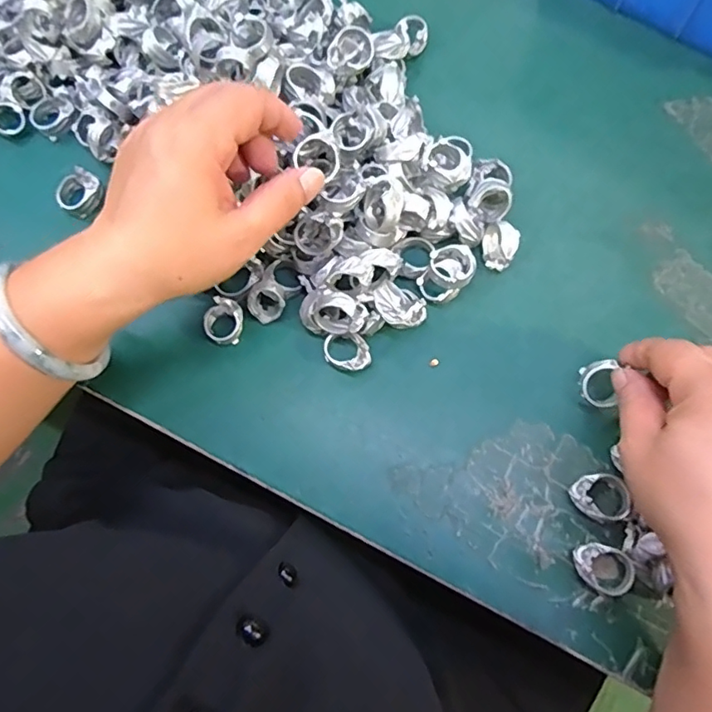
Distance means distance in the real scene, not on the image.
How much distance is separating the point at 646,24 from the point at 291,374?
0.359 metres

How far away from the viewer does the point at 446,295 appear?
0.320 m

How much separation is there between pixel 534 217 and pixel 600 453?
15.5 centimetres

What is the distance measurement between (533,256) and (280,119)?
0.178m

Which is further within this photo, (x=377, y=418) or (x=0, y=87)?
(x=0, y=87)

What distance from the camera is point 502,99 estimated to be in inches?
14.91

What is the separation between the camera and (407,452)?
307 millimetres

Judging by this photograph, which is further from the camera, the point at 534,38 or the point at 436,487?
the point at 534,38

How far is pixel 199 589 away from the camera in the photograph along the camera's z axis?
0.215 meters

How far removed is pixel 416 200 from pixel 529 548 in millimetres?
207

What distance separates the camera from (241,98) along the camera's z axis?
0.240 metres

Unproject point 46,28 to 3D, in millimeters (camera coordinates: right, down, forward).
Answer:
(-208, -220, 356)

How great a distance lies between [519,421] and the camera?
12.26 inches

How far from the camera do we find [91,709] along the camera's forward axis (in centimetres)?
16.2

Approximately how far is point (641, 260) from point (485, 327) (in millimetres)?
109

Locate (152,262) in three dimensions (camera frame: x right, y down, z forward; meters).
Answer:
(-0.091, -0.042, 0.238)

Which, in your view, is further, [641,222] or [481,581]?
[641,222]

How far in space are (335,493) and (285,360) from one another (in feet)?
0.280

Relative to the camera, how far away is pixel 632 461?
0.799 feet

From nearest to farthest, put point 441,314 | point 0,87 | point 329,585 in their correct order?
point 329,585 < point 441,314 < point 0,87

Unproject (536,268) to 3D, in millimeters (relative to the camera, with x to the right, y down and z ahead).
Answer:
(115, -56, 338)

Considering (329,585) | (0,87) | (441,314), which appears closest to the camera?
(329,585)

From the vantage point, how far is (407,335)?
0.328m
